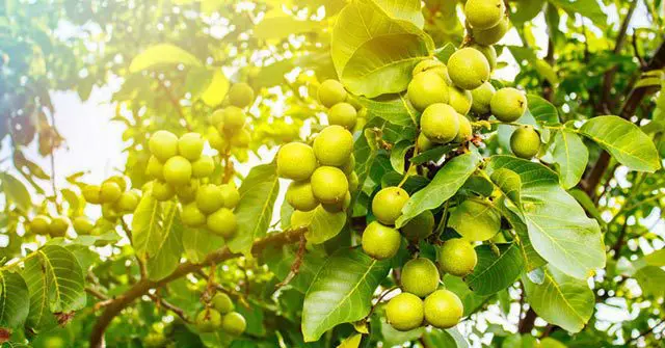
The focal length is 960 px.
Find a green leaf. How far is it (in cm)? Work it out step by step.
Location: (341, 291)
Opposite edges: (302, 333), (371, 258)
Apparent span = sqrt((371 - 302)**2 + (333 - 258)**2) = 102 px
True span ~ 11.9 cm
Depth = focal length * true span / apparent span = 960 * 11.9 / 102 = 112.0 cm
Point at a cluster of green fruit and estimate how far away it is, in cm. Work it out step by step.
Location: (191, 182)
Opposite edges: (154, 134), (233, 235)
Apparent span = sqrt((233 - 154)**2 + (235 - 134)**2) = 128 px
True span ~ 17.7 cm
Depth = focal length * true span / apparent span = 960 * 17.7 / 128 = 132.8 cm
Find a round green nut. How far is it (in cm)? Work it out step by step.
Location: (468, 69)
Opposite edges: (451, 55), (486, 81)
Apparent span = sqrt((486 - 451)**2 + (81 - 55)**2) = 44 px
True span ~ 4.7 cm
Depth = focal length * true span / apparent span = 960 * 4.7 / 44 = 102.5 cm
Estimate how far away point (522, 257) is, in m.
1.12
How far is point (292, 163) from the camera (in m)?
1.11
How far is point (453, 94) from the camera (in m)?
1.04
